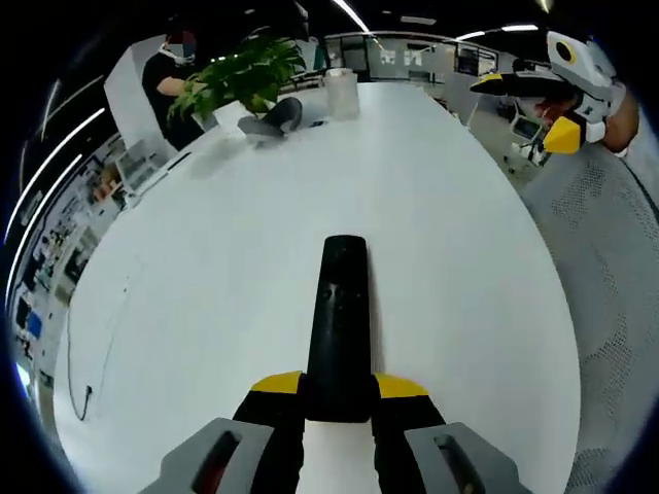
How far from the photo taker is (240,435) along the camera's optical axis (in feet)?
0.161

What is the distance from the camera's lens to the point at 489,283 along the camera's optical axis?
16.1 cm

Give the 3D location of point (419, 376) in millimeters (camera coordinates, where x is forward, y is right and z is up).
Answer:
(130, 55, -77)

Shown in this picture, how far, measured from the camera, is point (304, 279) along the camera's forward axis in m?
0.192

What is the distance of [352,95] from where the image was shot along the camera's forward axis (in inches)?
16.22

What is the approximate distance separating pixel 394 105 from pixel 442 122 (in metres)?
0.212

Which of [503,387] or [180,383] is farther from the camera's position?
[180,383]

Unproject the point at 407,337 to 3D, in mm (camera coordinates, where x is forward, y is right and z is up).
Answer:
(149, 49, -53)

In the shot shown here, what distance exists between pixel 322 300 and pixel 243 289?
0.323 feet

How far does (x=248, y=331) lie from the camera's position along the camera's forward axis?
6.60 inches

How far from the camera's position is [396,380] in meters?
0.093

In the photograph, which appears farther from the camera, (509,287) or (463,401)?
(509,287)

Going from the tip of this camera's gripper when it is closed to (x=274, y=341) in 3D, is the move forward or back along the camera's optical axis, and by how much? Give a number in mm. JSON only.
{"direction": "forward", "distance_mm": 36}

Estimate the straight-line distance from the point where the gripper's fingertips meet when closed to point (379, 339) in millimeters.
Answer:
42

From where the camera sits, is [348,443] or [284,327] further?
[284,327]

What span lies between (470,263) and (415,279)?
58 millimetres

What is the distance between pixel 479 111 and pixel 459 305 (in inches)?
198.34

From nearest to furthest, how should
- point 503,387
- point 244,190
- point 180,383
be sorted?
point 503,387 → point 180,383 → point 244,190

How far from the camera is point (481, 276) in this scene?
0.167 m

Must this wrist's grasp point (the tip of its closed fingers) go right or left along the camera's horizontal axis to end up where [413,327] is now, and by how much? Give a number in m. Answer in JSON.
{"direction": "right", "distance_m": 0.057}

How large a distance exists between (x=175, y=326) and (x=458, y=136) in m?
0.576

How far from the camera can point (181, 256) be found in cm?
24.1

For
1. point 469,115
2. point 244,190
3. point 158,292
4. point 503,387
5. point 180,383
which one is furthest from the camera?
point 469,115

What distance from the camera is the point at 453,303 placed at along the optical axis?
0.158 m

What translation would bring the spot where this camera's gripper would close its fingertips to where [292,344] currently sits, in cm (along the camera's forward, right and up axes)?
(3.3, -3.4, -1.1)

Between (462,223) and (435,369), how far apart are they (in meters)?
0.155

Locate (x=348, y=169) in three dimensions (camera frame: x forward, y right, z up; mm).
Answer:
(296, 12, 139)
